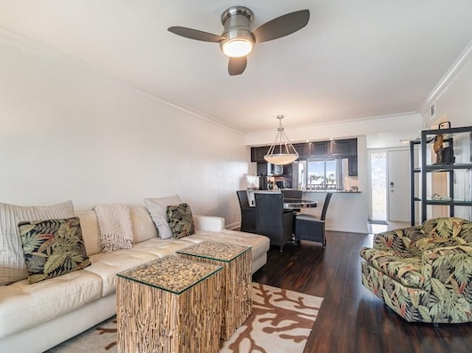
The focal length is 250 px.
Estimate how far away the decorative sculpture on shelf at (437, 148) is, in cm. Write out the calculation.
Edges: (438, 134), (437, 163)
Real size: about 35.6 cm
Size in the image = sqrt((438 - 437)^2 + (163 - 134)^2) = 29 px
Distance = focal length * real size / size in the image = 250 * 35.6 / 29 = 306.9 cm
